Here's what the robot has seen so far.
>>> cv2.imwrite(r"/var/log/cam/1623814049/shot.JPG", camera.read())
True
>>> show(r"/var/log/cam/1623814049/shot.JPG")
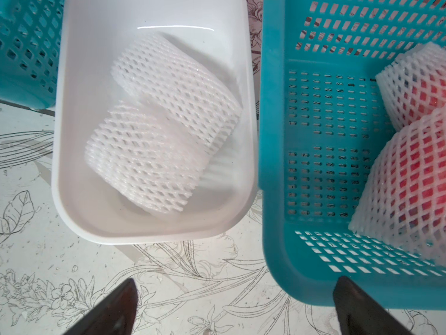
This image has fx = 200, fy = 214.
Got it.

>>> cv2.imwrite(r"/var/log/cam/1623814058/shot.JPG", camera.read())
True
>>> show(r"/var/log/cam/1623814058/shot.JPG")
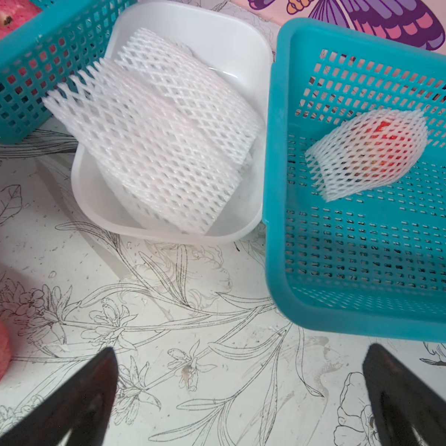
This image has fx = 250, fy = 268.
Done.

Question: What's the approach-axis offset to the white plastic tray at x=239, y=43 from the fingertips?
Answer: It's 28.7 cm.

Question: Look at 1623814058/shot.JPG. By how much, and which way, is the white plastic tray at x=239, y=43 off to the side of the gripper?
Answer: 0.4 cm left to line up with the white plastic tray at x=239, y=43.

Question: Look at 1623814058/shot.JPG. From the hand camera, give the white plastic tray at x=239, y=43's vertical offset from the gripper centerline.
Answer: You need 12.9 cm up.

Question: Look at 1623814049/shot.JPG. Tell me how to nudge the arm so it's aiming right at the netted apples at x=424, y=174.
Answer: You'd go 15.6 cm right and 1.4 cm up.

